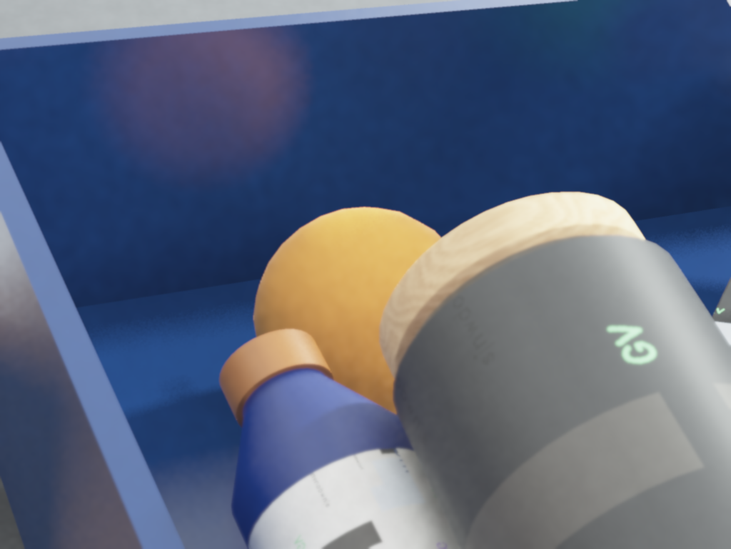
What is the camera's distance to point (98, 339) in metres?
0.587

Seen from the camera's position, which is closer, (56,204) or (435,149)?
(56,204)

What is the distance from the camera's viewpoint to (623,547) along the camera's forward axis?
30.7 centimetres

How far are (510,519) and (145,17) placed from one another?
2242 mm

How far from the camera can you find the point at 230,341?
59.5cm

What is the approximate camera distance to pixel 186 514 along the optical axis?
1.679 ft

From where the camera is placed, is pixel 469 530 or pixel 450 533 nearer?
pixel 469 530

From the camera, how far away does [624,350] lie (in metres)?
0.333

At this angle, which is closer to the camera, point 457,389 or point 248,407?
point 457,389

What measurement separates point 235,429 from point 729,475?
0.882 ft

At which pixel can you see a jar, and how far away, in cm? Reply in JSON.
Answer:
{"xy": [562, 383], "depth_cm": 33.0}

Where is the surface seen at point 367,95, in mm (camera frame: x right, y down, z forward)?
(1, -72, 602)

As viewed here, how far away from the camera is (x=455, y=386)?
347 mm

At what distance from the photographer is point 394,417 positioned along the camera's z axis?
1.311 ft

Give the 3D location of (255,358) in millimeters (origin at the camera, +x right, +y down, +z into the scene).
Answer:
(-31, 23, 416)

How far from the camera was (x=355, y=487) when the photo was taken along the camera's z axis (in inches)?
14.78

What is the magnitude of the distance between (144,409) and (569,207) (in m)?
0.240

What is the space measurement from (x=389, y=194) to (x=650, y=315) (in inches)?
11.93
